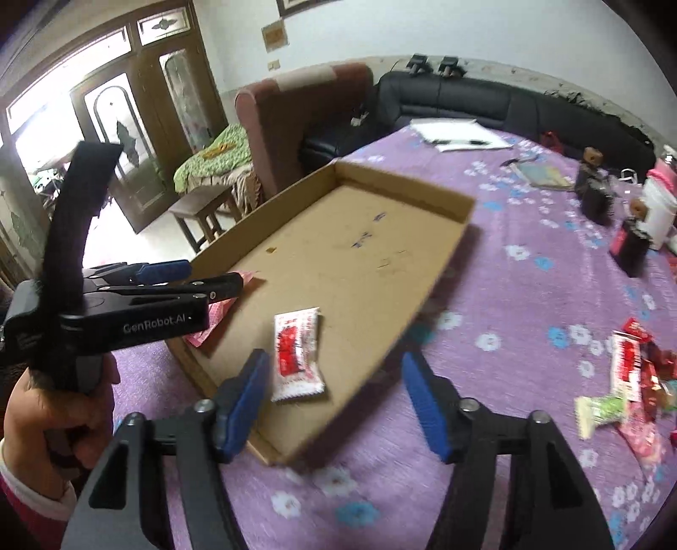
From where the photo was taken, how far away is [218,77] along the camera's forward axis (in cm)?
216.2

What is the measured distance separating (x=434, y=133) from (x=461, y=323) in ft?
1.563

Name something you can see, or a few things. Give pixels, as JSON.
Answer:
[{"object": "shallow cardboard tray", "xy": [440, 262]}]

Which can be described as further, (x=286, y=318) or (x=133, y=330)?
(x=286, y=318)

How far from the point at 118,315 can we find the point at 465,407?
0.473ft

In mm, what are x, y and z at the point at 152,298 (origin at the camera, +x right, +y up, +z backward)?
(-99, -7, -114)

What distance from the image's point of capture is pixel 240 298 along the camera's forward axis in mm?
243

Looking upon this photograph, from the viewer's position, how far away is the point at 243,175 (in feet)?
4.762

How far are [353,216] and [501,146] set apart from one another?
41.4 cm

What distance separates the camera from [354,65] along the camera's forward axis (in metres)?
1.281

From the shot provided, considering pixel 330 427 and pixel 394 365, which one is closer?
pixel 330 427

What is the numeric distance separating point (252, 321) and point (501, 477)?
0.770 feet

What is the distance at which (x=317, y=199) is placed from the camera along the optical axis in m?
0.344

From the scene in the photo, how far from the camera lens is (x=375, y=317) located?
208 mm

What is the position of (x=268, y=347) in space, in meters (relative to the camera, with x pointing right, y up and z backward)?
(-0.056, -0.051, -0.203)

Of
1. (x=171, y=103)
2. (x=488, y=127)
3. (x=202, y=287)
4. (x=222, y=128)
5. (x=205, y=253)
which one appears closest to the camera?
(x=202, y=287)

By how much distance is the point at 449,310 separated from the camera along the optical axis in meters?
0.203

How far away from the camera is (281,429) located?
0.157 m
